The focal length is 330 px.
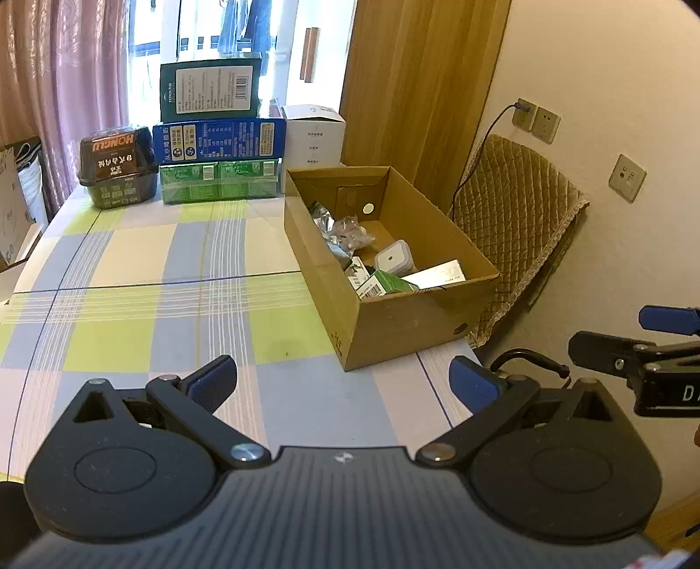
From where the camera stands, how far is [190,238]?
0.571 metres

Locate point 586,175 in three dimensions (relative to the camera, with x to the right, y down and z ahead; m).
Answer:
(0.613, -0.261, 0.624)

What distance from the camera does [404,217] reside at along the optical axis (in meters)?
0.605

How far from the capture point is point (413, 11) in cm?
64.3

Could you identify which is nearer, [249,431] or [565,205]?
[249,431]

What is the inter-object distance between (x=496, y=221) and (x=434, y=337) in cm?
60.2

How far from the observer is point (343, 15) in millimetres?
682

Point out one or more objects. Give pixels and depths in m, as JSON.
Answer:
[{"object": "flat white packet", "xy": [435, 274], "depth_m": 0.464}, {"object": "counter", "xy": [131, 272], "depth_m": 0.482}, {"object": "stacked packages", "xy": [217, 145], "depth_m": 0.594}]

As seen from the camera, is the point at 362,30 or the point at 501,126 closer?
the point at 362,30

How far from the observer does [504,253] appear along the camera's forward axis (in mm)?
852

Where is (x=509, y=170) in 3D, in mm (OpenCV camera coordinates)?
(478, -312, 816)

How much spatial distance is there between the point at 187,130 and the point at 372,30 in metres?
0.530

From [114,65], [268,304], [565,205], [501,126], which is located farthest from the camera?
[114,65]

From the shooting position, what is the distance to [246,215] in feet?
2.139

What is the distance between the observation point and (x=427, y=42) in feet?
2.353

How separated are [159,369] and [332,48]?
93.6 centimetres

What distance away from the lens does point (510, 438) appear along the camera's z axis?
0.059m

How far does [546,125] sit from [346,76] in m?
0.567
